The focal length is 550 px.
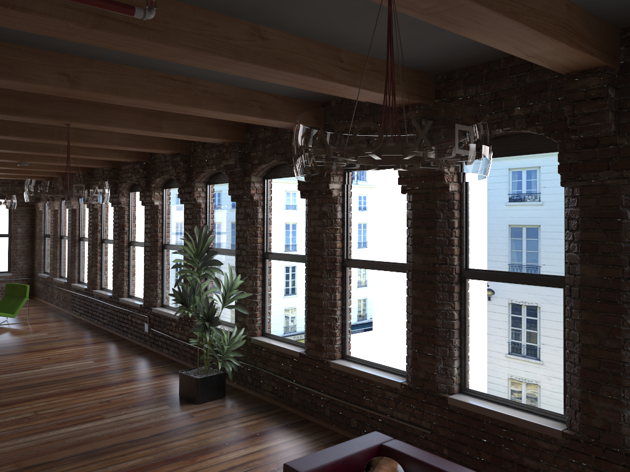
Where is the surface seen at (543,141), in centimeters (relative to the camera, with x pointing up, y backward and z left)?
(53, -410, -172)

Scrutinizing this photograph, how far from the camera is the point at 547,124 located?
3.87m

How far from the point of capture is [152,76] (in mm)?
4547

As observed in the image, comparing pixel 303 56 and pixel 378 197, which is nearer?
pixel 303 56

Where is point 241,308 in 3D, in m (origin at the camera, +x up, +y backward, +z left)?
(-1.16, -6.47, 0.87)

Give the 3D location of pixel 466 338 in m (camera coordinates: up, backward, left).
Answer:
(-1.08, -4.59, -1.28)

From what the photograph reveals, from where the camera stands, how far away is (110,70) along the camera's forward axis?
4323 mm

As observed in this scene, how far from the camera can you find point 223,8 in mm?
3210

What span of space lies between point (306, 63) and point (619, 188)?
7.29 ft

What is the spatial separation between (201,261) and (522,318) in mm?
3627

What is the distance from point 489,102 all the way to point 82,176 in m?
9.33

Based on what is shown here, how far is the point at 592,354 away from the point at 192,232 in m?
5.73

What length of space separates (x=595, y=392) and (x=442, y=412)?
1325mm

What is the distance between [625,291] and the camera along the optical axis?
3.51 metres

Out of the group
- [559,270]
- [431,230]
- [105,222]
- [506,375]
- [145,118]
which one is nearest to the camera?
[559,270]

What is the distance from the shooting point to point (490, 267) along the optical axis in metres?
4.47

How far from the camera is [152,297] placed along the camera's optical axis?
9089mm

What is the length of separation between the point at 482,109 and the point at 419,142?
2.67 metres

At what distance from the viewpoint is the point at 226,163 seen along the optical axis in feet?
22.6

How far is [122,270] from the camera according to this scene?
10.2 meters

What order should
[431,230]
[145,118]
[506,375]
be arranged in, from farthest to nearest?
1. [145,118]
2. [431,230]
3. [506,375]

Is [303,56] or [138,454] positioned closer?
[303,56]
